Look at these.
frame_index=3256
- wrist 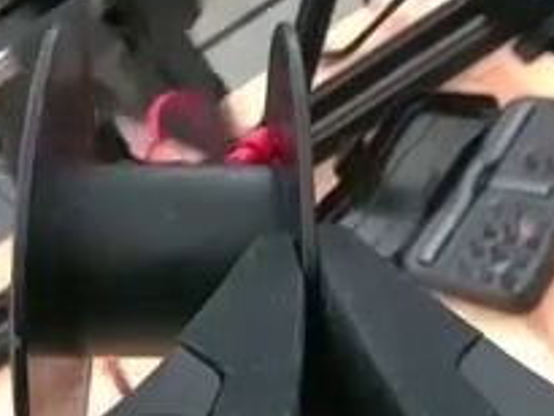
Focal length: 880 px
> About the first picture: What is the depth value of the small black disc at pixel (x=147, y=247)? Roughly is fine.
around 112 millimeters
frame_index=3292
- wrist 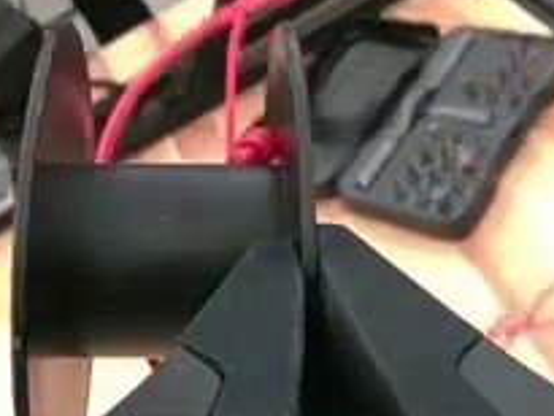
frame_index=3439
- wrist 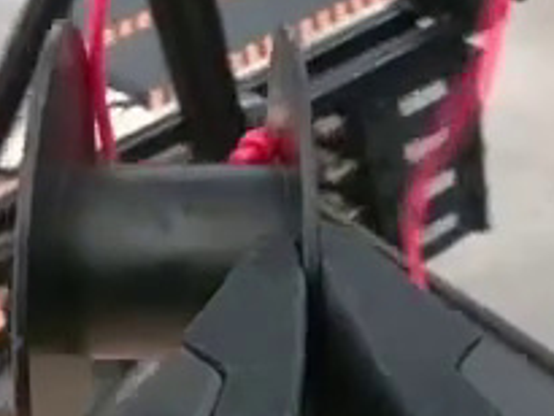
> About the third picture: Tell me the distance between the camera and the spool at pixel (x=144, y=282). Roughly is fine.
around 112 millimeters
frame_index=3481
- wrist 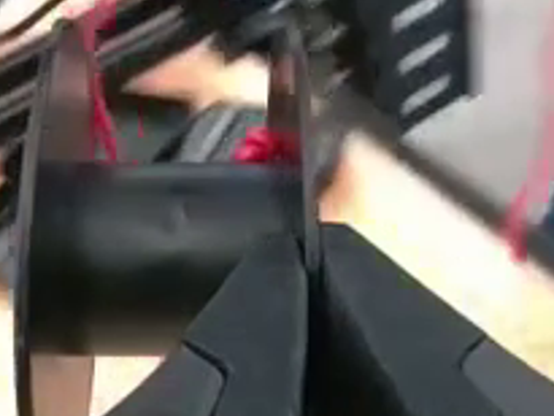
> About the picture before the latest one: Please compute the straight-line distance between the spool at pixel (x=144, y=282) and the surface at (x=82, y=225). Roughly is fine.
around 11 millimeters
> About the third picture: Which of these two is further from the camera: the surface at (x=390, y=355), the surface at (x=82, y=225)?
the surface at (x=82, y=225)
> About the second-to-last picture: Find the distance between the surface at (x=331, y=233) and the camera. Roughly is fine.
around 102 millimeters
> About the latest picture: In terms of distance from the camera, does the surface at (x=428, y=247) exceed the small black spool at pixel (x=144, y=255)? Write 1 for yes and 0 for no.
1
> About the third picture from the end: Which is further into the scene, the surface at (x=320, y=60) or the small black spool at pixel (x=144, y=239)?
the surface at (x=320, y=60)
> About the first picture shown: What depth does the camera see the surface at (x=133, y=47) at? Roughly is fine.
around 302 millimeters
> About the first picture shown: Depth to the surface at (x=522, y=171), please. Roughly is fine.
around 568 millimeters
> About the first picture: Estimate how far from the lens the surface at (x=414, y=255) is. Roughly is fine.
around 568 millimeters
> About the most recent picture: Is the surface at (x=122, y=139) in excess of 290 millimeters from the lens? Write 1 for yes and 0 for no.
1
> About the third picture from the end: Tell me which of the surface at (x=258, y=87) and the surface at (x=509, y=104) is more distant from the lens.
the surface at (x=258, y=87)
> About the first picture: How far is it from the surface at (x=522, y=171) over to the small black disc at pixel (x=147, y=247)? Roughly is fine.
around 488 millimeters
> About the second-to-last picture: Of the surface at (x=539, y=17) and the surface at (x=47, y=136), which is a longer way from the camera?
the surface at (x=539, y=17)
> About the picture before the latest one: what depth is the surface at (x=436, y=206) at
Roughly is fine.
around 756 millimeters
